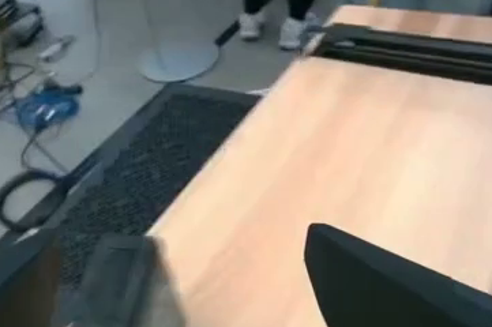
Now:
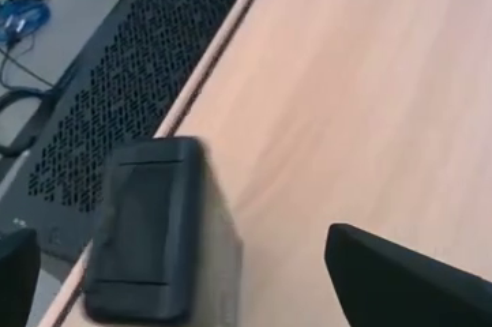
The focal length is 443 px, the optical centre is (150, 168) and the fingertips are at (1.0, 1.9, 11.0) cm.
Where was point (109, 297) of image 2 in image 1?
[84, 325]
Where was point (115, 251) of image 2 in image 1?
[92, 303]
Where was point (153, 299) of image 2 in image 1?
out of view
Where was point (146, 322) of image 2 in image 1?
out of view
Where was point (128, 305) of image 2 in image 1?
out of view
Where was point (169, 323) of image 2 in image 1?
out of view
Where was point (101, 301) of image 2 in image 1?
out of view
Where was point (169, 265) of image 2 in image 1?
[122, 311]
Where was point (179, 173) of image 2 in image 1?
[138, 256]
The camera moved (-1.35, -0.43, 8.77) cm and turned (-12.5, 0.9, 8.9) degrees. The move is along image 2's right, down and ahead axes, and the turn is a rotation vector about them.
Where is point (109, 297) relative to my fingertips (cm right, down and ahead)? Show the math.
Same point in image 1: (84, 325)
Lens distortion: small
Without the rotation = (84, 325) rotated by (12.5, -0.9, -8.9) degrees = (97, 231)
Parallax in y = 231 - 297 = -66 px
Pixels from centre = 231 - 168 = 63 px
Depth = (focal length * move down - pixels from centre * move ahead) / parallax = (443 * (-0.43) - 63 * 8.77) / (-66) = (-190.49 - 552.51) / (-66) = -743 / (-66) = 11.3 cm
Right of the camera = (x - centre x) * depth / focal length = (109 - 150) * 11.3 / 443 = -1.0 cm
Down from the camera = (y - centre y) * depth / focal length = (297 - 168) * 11.3 / 443 = 3.3 cm
Offset = (right, down, depth) - fingertips = (-1.0, 3.3, 11.3) - (1.0, 1.9, 11.0) = (-2.0, 1.4, 0.3) cm
Between the fingers? maybe
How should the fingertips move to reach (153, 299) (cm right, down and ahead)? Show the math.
Same point in image 1: out of view, so can't triangulate
Depth ≈ 11.0 cm
Right of the camera = (x - centre x) * depth / focal length = (153 - 150) * 11.0 / 443 = 0.1 cm
Down from the camera = (y - centre y) * depth / focal length = (299 - 168) * 11.0 / 443 = 3.3 cm
Offset = (right, down, depth) - fingertips = (0.1, 3.3, 11.0) - (1.0, 1.9, 11.0) = (-0.9, 1.4, 0.0) cm
Between the fingers? maybe
